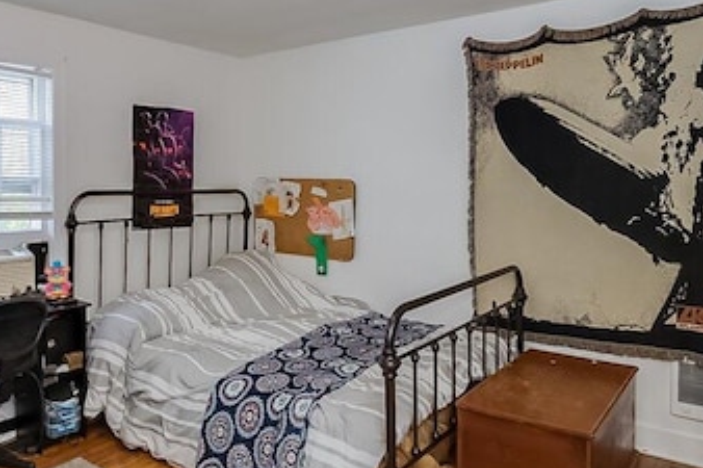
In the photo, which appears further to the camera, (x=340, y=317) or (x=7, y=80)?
(x=340, y=317)

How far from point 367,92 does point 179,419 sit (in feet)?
7.77

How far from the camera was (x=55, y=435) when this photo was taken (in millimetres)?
3009

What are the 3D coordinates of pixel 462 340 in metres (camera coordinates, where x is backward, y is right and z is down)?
(-3.43, 0.59, 0.58)

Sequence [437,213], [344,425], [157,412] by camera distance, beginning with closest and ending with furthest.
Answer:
1. [344,425]
2. [157,412]
3. [437,213]

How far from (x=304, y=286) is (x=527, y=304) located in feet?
4.77

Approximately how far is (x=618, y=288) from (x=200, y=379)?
2.16 meters

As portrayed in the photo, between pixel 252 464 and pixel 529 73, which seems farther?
pixel 529 73

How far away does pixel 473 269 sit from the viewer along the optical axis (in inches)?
143

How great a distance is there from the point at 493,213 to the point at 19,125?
2.76 metres

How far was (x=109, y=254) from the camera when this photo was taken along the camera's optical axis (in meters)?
3.65

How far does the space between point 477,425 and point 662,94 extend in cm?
184

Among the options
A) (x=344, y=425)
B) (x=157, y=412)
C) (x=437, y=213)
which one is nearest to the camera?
(x=344, y=425)

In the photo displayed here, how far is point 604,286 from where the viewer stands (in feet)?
10.8

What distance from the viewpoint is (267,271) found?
412 cm

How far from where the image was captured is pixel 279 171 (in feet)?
14.5

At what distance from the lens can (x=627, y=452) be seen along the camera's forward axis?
3102mm

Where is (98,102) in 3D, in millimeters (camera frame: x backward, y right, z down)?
(-3502, -1599, -826)

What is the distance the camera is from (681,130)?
10.0 feet

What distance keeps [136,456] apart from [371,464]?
4.64 ft

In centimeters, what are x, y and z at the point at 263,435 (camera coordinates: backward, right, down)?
(-251, -39, 85)

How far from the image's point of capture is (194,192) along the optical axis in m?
4.15

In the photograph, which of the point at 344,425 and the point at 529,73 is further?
the point at 529,73
